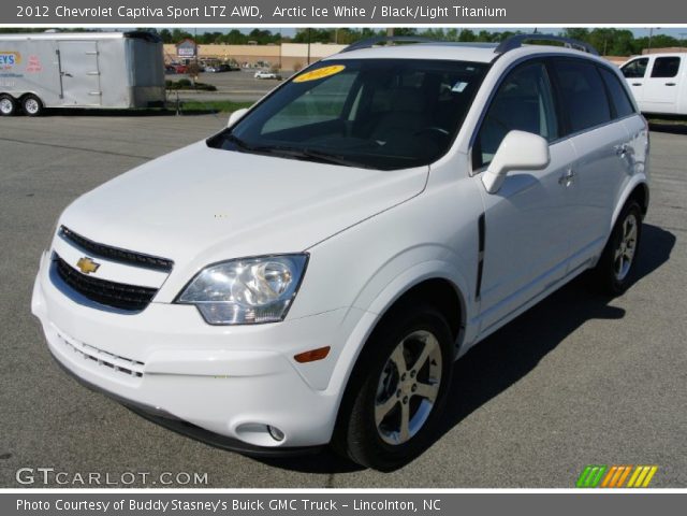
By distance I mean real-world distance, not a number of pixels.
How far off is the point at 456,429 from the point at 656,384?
139 cm

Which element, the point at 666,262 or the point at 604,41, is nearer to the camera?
the point at 666,262

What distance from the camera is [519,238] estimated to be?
3682 millimetres

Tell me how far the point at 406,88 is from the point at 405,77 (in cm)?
10

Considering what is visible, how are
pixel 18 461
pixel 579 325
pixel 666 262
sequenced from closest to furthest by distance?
pixel 18 461
pixel 579 325
pixel 666 262

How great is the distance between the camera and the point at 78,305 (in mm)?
2816

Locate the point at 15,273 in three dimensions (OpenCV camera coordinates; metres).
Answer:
(-2.71, 0.13, 5.57)

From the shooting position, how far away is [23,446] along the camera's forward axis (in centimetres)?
323

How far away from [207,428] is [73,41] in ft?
73.5

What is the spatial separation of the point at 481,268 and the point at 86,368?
191cm

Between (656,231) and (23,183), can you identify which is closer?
(656,231)

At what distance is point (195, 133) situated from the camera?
17.0m

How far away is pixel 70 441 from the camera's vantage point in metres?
3.28

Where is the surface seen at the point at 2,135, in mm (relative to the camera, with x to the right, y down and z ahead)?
(-8199, -2931, 16219)

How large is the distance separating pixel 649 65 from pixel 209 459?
20.0m

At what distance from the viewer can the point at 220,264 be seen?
2.58m

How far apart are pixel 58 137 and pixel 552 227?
1475 cm

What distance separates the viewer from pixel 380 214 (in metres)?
2.90

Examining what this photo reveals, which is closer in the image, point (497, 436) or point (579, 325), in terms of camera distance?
point (497, 436)

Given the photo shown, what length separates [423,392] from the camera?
3.26m

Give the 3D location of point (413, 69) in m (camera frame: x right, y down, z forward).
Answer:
(0.42, -1.11, 3.98)

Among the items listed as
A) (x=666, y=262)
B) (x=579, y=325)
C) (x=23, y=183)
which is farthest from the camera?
(x=23, y=183)

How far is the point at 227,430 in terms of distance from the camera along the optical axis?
2.61 m
